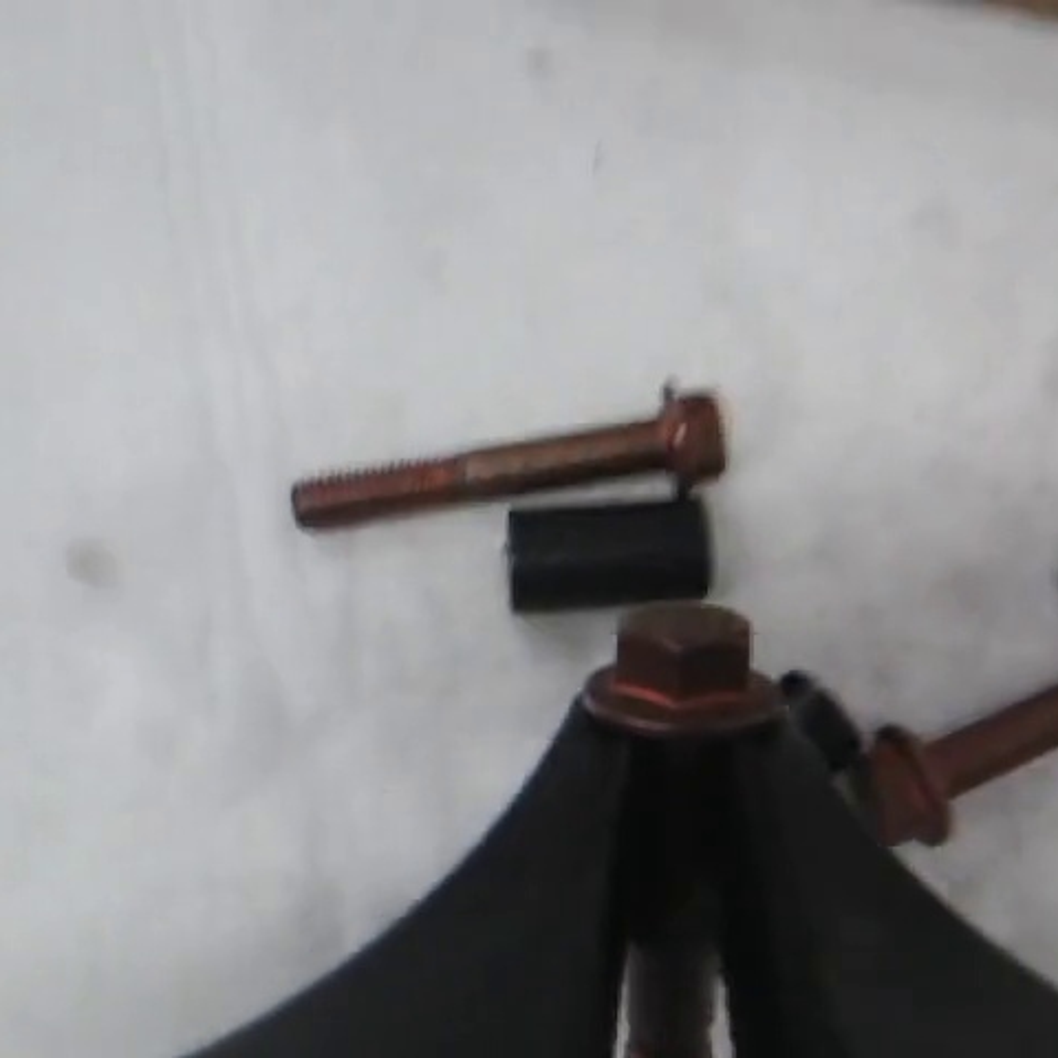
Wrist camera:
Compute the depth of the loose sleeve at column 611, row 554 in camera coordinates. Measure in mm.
about 161 millimeters

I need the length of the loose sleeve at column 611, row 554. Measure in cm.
about 3.0 centimeters

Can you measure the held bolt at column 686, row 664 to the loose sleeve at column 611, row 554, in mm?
about 58 millimeters

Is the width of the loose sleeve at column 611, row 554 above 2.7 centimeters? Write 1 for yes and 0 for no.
0

